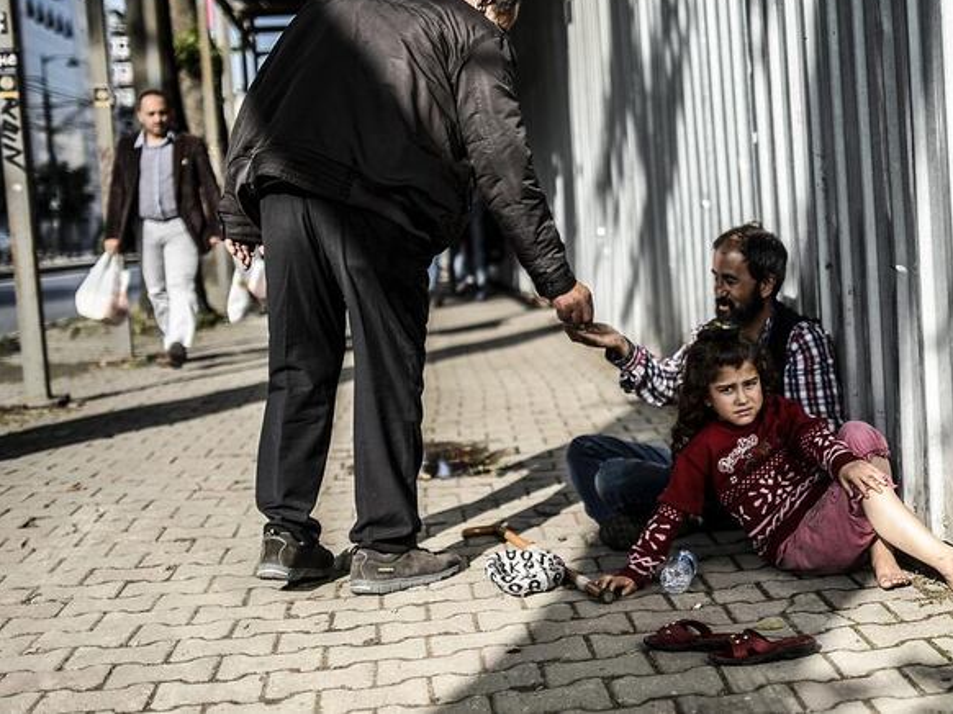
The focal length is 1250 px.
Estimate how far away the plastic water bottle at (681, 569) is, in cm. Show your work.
Edges: (679, 549), (679, 594)
True size ≈ 13.6 cm
Size in the image = 594 - 549 = 45 px
Distance = focal length * true size / size in the image = 1250 * 13.6 / 45 = 377.8 cm
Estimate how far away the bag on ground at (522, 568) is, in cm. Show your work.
Edges: (485, 571), (568, 571)
True size ≈ 26.0 cm
Size in the image = 568 - 485 = 83 px
Distance = focal length * true size / size in the image = 1250 * 26.0 / 83 = 391.6 cm
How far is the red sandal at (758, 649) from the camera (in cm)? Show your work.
Edges: (711, 652), (820, 645)
True size ≈ 27.5 cm
Size in the image = sqrt((820 - 711)^2 + (652 - 645)^2) = 109 px
Distance = focal length * true size / size in the image = 1250 * 27.5 / 109 = 315.4 cm
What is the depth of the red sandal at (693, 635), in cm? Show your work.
Edges: (646, 636), (732, 635)
True size ≈ 22.4 cm
Size in the image = sqrt((732 - 646)^2 + (636 - 635)^2) = 86 px
Distance = focal length * true size / size in the image = 1250 * 22.4 / 86 = 325.6 cm
